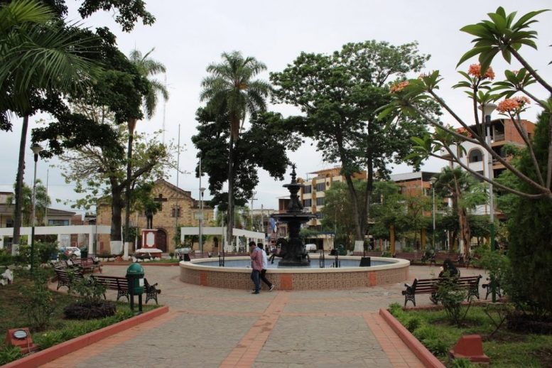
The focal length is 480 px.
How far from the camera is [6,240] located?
181 ft

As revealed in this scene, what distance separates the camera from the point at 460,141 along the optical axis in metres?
6.73

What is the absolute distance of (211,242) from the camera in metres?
65.6

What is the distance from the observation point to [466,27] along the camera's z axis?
4.73 metres

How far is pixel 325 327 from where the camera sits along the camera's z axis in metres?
9.84

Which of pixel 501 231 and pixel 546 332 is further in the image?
pixel 501 231

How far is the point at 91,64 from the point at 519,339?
836 cm

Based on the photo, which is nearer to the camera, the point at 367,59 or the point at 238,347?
the point at 238,347

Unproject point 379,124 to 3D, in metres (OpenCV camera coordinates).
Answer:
(6.84, -3.94, 31.78)

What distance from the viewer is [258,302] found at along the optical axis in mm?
13352

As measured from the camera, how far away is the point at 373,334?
9.00 metres

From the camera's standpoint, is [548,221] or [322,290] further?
[322,290]

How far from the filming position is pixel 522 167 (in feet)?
24.8

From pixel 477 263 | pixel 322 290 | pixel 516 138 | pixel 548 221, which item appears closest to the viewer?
pixel 548 221

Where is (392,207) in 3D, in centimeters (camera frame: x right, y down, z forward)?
(1128, 224, 4634)

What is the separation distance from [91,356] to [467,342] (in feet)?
18.0

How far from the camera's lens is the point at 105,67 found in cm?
1419

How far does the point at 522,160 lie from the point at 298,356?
15.4 ft

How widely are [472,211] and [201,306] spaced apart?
42.4 metres

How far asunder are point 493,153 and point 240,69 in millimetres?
31845

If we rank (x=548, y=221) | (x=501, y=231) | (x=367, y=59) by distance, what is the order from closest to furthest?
1. (x=548, y=221)
2. (x=501, y=231)
3. (x=367, y=59)

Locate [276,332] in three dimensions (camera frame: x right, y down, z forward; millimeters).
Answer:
(14, 2880, 9258)

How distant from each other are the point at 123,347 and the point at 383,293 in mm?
9460
